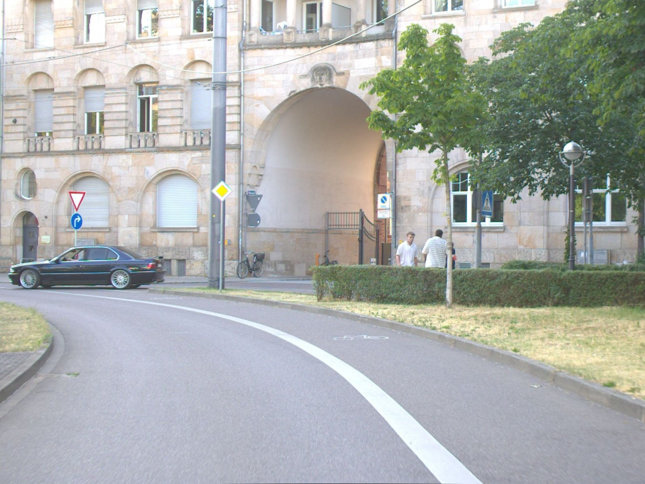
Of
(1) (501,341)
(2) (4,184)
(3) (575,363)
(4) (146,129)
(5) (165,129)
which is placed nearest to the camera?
(3) (575,363)

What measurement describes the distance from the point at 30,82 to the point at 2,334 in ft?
129

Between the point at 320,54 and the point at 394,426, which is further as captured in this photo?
the point at 320,54

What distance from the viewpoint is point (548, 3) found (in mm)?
58106

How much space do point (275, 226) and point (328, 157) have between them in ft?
17.0

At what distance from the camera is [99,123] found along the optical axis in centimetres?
6260

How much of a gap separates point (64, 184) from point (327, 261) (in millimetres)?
12522

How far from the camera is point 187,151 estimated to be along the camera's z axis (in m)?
59.7

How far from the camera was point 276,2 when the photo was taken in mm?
58284

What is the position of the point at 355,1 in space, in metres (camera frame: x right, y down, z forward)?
(1.42, -10.22, 58.91)

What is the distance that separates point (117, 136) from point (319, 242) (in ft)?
33.8

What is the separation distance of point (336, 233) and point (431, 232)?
10.3 m

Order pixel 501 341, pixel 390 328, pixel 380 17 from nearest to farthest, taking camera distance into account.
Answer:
pixel 501 341 < pixel 390 328 < pixel 380 17

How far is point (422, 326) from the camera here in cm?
2676

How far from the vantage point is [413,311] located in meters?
29.2

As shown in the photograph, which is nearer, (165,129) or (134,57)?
(134,57)

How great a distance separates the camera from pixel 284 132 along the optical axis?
57.9m

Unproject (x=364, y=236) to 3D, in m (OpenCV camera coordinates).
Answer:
(1.99, -0.28, 65.65)

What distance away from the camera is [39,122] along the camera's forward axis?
210 feet

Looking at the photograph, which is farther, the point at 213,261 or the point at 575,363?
the point at 213,261

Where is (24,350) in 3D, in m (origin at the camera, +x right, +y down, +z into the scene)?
(-4.79, 1.73, 22.23)

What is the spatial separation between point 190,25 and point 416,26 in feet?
35.6

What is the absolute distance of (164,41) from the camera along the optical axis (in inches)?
2396
